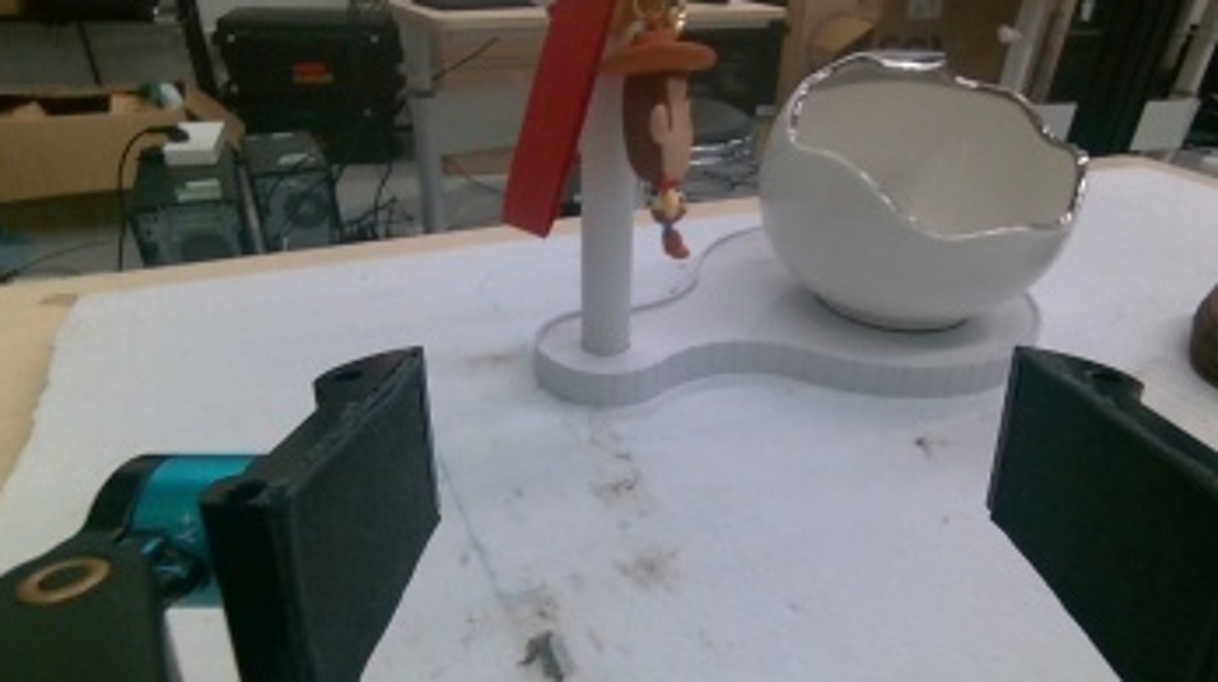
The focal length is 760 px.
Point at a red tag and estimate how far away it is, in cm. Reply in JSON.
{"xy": [582, 8], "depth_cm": 22.2}
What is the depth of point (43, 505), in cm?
23.8
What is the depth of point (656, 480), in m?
0.265
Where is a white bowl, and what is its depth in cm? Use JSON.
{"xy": [922, 183], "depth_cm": 38.2}
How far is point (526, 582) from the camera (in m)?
0.222
